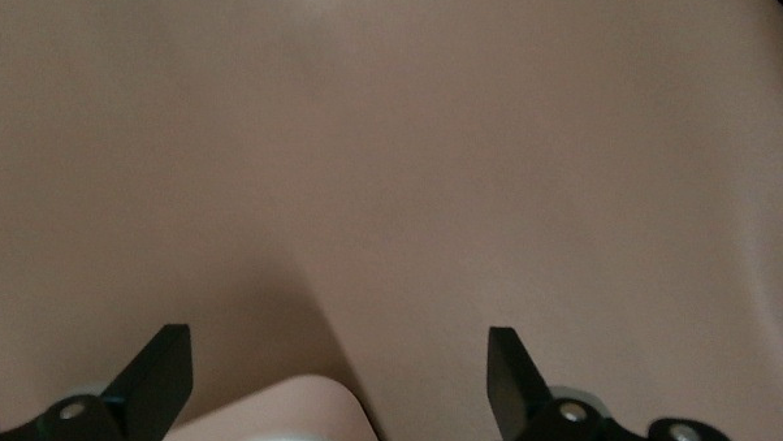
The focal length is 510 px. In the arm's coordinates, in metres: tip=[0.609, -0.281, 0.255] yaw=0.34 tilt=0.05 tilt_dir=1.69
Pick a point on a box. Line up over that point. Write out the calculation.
Box: at (290, 418)
Spot straight below the gripper: (355, 228)
Gap right in the image ≈ -0.042 m
Gap up in the image ≈ -0.110 m
Image right, in the arm's axes = (cos(yaw), sin(yaw)) = (cos(0.34), sin(0.34)) = (0.943, 0.333)
Image up, in the arm's axes = (-sin(yaw), cos(yaw)) = (-0.333, 0.943)
Move = gap right × image right + gap up × image up = -0.042 × (0.943, 0.333) + (-0.110) × (-0.333, 0.943) = (-0.003, -0.118) m
Goal = tip + move = (0.609, -0.281) + (-0.003, -0.118) = (0.606, -0.399) m
Distance to move = √((-0.003)² + (-0.118)²) = 0.118 m
Lined up before the move (within 0.02 m)? 0.118 ≥ 0.02, so no
